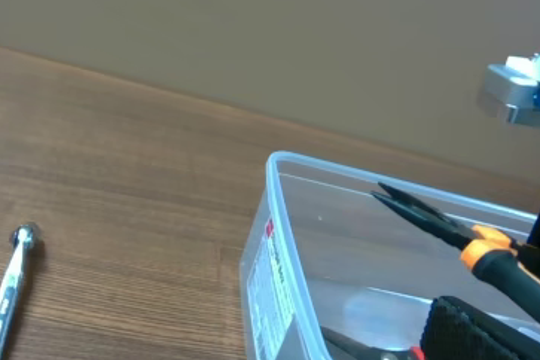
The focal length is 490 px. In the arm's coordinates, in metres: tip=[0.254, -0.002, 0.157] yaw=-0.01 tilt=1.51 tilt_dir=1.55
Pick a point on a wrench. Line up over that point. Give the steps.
Wrench: pixel (26, 234)
Where the gripper would land: below the image
Offset right in the image ~ -0.073 m
Offset up in the image ~ 0.177 m
Image right, in the arm's axes = (cos(yaw), sin(yaw)) = (cos(-0.01), sin(-0.01)) = (1.000, -0.010)
Image up, in the arm's axes = (-sin(yaw), cos(yaw)) = (0.010, 1.000)
Move = offset right * image right + offset up * image up = -0.073 * (1.000, -0.010) + 0.177 * (0.010, 1.000) = (-0.071, 0.178) m
New position = tip + move = (0.254, -0.002) + (-0.071, 0.178) = (0.183, 0.176) m
Length of the move = sqrt((-0.071)**2 + 0.178**2) = 0.192 m
Lined up before the move (within 0.02 m)? 0.192 >= 0.02, so no
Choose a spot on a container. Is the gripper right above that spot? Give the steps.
Container: pixel (345, 271)
Where the gripper would land: below the image
Offset right in the image ~ 0.167 m
Offset up in the image ~ 0.220 m
Image right, in the arm's axes = (cos(yaw), sin(yaw)) = (cos(-0.01), sin(-0.01)) = (1.000, -0.010)
Image up, in the arm's axes = (-sin(yaw), cos(yaw)) = (0.010, 1.000)
Move = offset right * image right + offset up * image up = 0.167 * (1.000, -0.010) + 0.220 * (0.010, 1.000) = (0.169, 0.218) m
New position = tip + move = (0.254, -0.002) + (0.169, 0.218) = (0.423, 0.216) m
Length of the move = sqrt(0.169**2 + 0.218**2) = 0.276 m
Lined up (within 0.02 m)? 0.276 >= 0.02, so no
